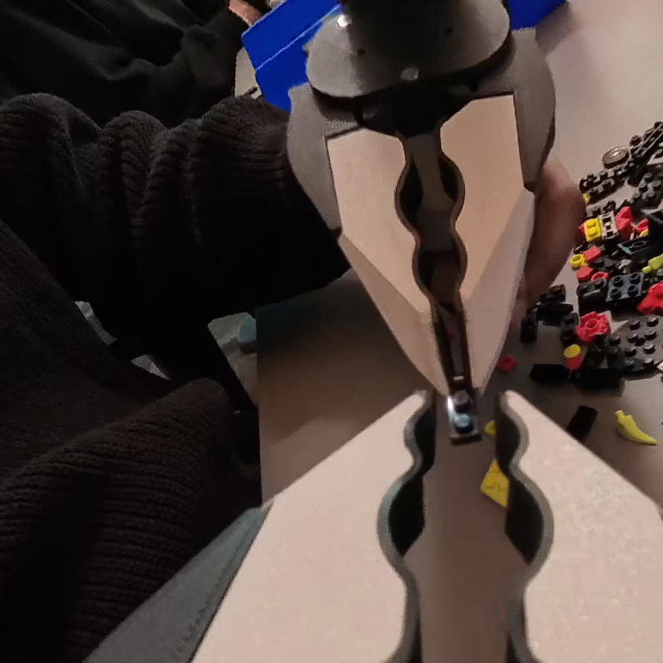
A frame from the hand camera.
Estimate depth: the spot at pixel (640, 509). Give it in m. Somewhere near 0.08 metres.
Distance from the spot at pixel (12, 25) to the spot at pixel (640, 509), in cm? That's roughly 123 centimetres.
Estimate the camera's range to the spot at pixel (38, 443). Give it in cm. 30 centimetres.
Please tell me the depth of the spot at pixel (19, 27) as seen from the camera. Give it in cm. Approximately 112 centimetres.
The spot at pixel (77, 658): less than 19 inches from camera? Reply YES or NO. YES
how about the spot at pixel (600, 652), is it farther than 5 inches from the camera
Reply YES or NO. NO
